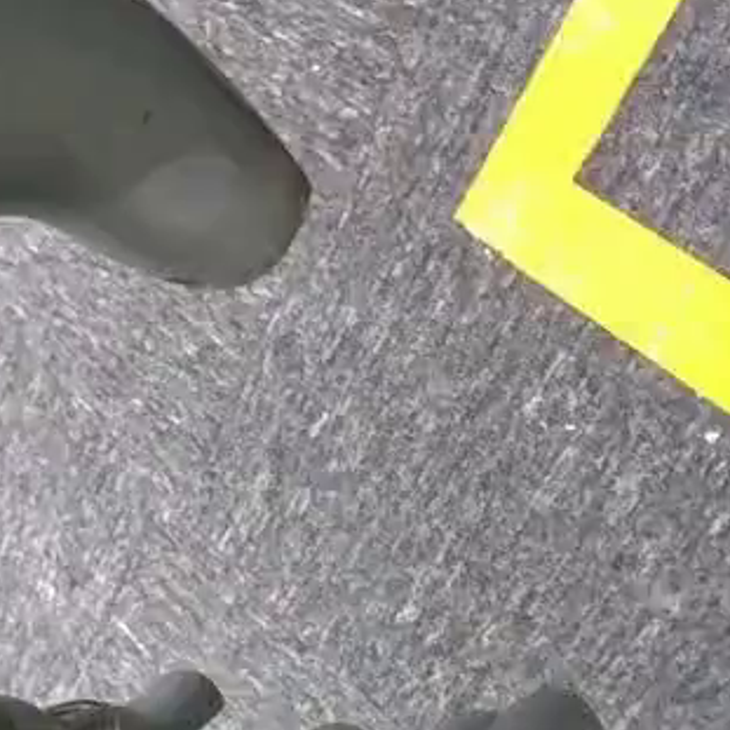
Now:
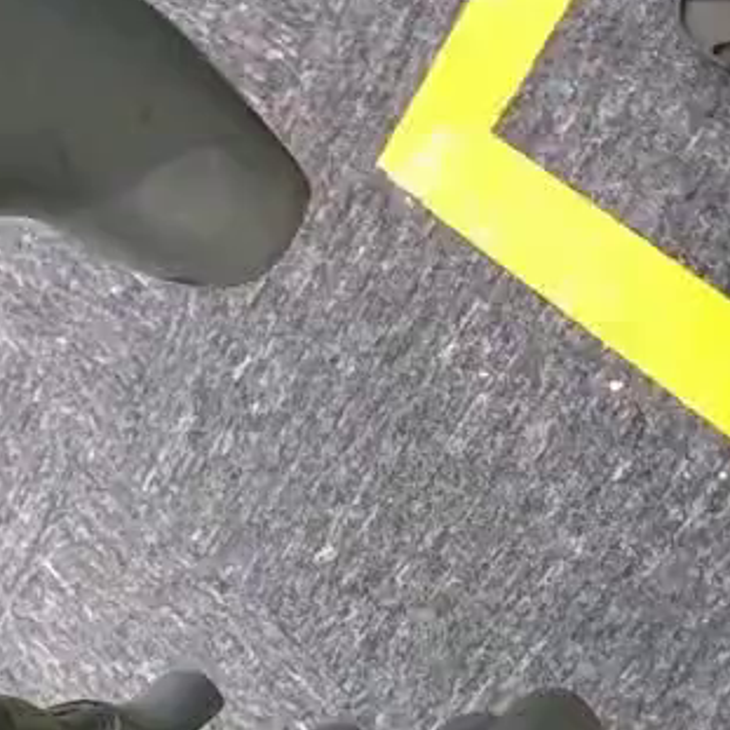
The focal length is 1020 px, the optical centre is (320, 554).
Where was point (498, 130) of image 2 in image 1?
[580, 178]
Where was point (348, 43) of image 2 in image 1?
[423, 98]
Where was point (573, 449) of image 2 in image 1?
[667, 503]
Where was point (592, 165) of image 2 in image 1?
[680, 211]
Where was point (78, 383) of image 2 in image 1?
[153, 444]
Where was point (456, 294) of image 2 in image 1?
[539, 346]
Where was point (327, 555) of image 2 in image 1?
[409, 615]
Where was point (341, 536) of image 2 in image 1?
[424, 595]
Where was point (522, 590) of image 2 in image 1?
[616, 650]
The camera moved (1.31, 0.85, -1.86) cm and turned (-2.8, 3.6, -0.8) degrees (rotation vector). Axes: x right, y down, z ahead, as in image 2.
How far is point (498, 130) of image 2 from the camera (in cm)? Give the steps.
Match in image 1: (580, 178)
Lens distortion: small
Without the rotation = (580, 178) rotated by (2.8, -3.6, 0.8) degrees = (523, 129)
Shift in x = 523 - 498 = 25 px
Pixels from centre = 523 - 320 = 203 px
Depth = (focal length · move right - pixels from centre · move ahead) / shift = (1020 · 1.31 - 203 · (-1.86)) / 25 = (1336.2 - (-377.58)) / 25 = 1713.78 / 25 = 68.6 cm
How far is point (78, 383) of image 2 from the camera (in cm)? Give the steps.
Match in image 1: (153, 444)
Lens distortion: small
Without the rotation = (153, 444) rotated by (2.8, -3.6, 0.8) degrees = (87, 389)
Shift in x = 87 - 78 = 9 px, too small to triangulate
Depth by eye ≈ 91.6 cm
